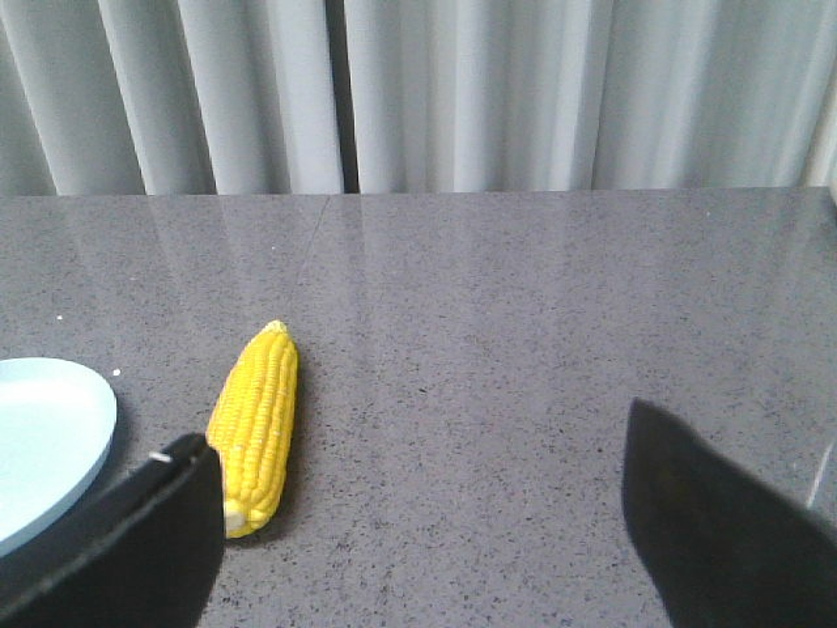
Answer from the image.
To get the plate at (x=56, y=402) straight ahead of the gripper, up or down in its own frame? down
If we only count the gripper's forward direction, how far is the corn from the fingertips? around 22.4 cm
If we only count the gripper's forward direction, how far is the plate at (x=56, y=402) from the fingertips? around 29.7 cm
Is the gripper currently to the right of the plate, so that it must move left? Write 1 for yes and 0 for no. 1
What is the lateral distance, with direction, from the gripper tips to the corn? 9.8 cm to the left
